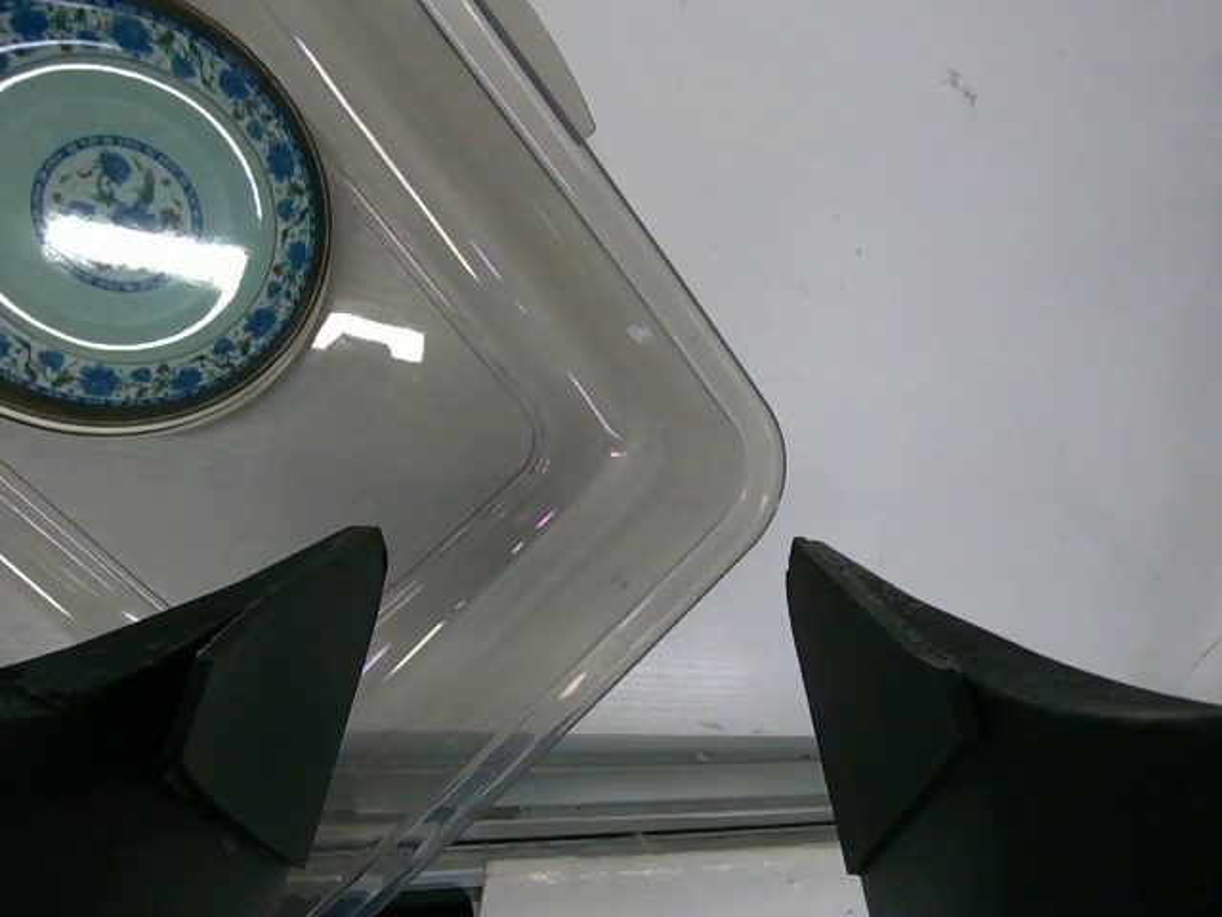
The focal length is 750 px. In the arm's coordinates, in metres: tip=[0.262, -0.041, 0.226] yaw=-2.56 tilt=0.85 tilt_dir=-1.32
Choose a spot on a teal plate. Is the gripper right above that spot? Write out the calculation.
Teal plate: at (167, 224)
Where the gripper would land: (442, 462)
Gap right in the picture ≈ -0.101 m
Gap up in the picture ≈ 0.092 m
Picture right, in the arm's axes = (cos(yaw), sin(yaw)) = (cos(-2.56), sin(-2.56)) = (-0.836, -0.549)
Picture up, in the arm's axes = (-sin(yaw), cos(yaw)) = (0.549, -0.836)
Move = gap right * picture right + gap up * picture up = -0.101 * (-0.836, -0.549) + 0.092 * (0.549, -0.836) = (0.135, -0.021) m
New position = tip + move = (0.262, -0.041) + (0.135, -0.021) = (0.397, -0.062) m
Length of the move = sqrt(0.135^2 + (-0.021)^2) = 0.137 m
Lined up (within 0.02 m)? 0.137 >= 0.02, so no
